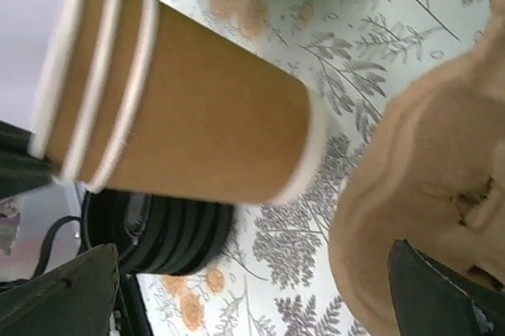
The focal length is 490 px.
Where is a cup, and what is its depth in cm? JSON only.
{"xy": [228, 129], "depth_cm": 19.0}
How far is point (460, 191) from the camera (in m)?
0.185
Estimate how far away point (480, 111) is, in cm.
16.7
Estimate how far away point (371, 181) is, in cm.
17.8
